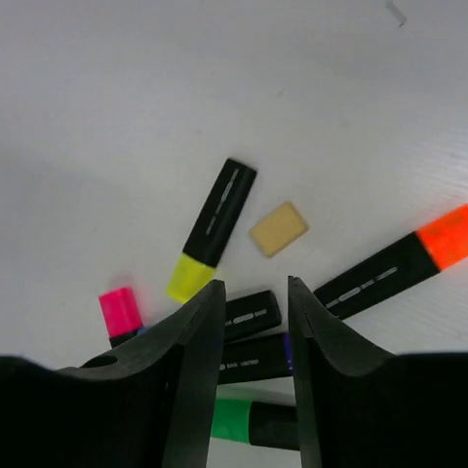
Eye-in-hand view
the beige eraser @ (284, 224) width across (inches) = 1
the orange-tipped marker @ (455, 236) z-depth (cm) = 21
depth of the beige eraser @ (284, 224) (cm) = 25
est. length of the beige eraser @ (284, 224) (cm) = 3
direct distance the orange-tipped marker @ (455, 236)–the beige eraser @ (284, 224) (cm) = 10
